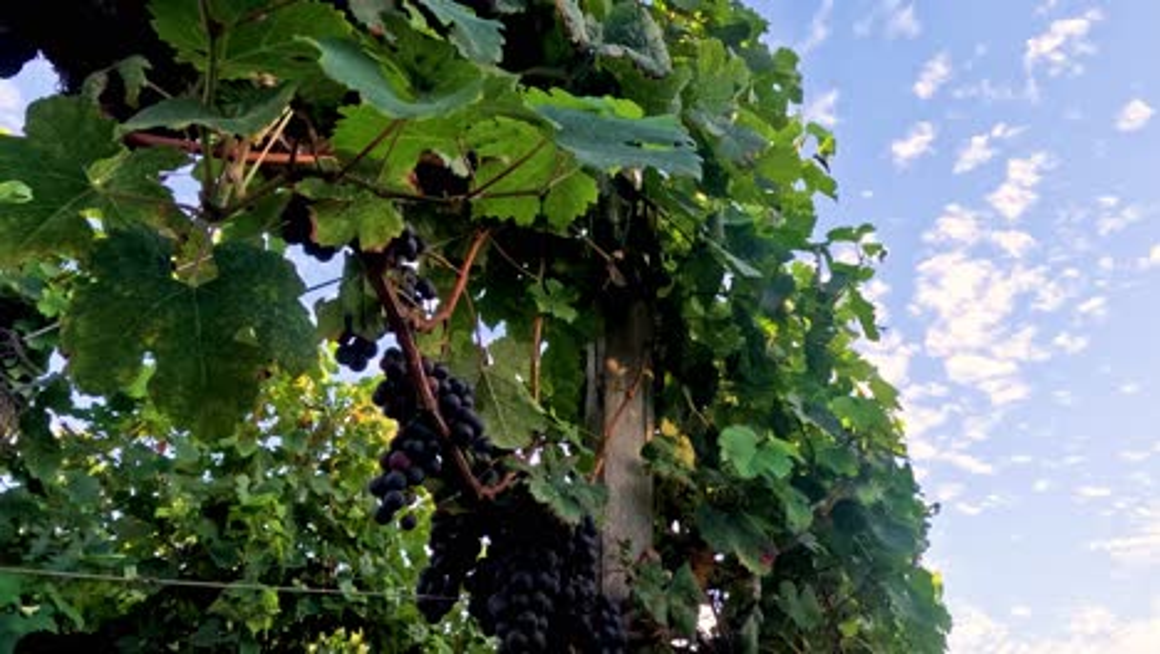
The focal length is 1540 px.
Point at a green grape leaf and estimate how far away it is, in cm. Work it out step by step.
Pixel: (187, 328)
Edges: (68, 318), (316, 340)
Apparent span = sqrt((316 - 68)**2 + (340 - 318)**2) = 249 px
True span ~ 14.5 cm
Depth = focal length * true span / apparent span = 1540 * 14.5 / 249 = 89.7 cm
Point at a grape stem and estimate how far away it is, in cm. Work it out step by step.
Pixel: (420, 372)
Edges: (363, 253), (484, 499)
Apparent span = sqrt((484 - 363)**2 + (499 - 253)**2) = 274 px
True span ~ 18.8 cm
Depth = focal length * true span / apparent span = 1540 * 18.8 / 274 = 105.7 cm
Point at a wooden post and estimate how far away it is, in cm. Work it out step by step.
Pixel: (625, 437)
Edges: (623, 598), (630, 300)
Apparent span = sqrt((630 - 623)**2 + (598 - 300)**2) = 298 px
True span ~ 25.6 cm
Depth = focal length * true span / apparent span = 1540 * 25.6 / 298 = 132.3 cm
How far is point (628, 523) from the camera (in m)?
1.277
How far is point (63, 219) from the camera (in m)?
0.886
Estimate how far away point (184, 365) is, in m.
0.894
